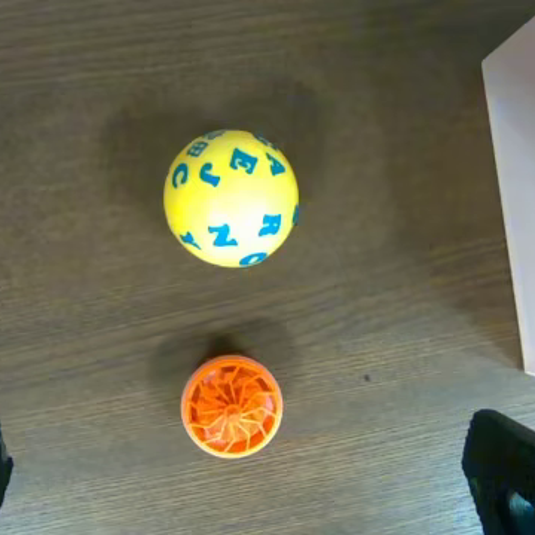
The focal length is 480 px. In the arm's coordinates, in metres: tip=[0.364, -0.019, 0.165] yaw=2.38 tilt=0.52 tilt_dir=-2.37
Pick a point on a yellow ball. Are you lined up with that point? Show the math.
Yellow ball: at (231, 190)
Where the gripper would land: (232, 353)
Error right in the image ~ -0.001 m
Error up in the image ~ 0.075 m
Image right, in the arm's axes = (cos(yaw), sin(yaw)) = (cos(2.38), sin(2.38)) = (-0.724, 0.690)
Image up, in the arm's axes = (-sin(yaw), cos(yaw)) = (-0.690, -0.724)
Move = error right * image right + error up * image up = -0.001 * (-0.724, 0.690) + 0.075 * (-0.690, -0.724) = (-0.051, -0.055) m
Goal = tip + move = (0.364, -0.019) + (-0.051, -0.055) = (0.313, -0.074) m
Length of the move = sqrt((-0.051)**2 + (-0.055)**2) = 0.075 m
Lined up (within 0.02 m)? 0.075 >= 0.02, so no
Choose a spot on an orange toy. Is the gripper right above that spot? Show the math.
Orange toy: at (231, 403)
Where the gripper would land: (232, 353)
Error right in the image ~ -0.001 m
Error up in the image ~ -0.024 m
Image right, in the arm's axes = (cos(yaw), sin(yaw)) = (cos(2.38), sin(2.38)) = (-0.724, 0.690)
Image up, in the arm's axes = (-sin(yaw), cos(yaw)) = (-0.690, -0.724)
Move = error right * image right + error up * image up = -0.001 * (-0.724, 0.690) + (-0.024) * (-0.690, -0.724) = (0.017, 0.017) m
Goal = tip + move = (0.364, -0.019) + (0.017, 0.017) = (0.381, -0.002) m
Length of the move = sqrt(0.017**2 + 0.017**2) = 0.024 m
Lined up (within 0.02 m)? 0.024 >= 0.02, so no
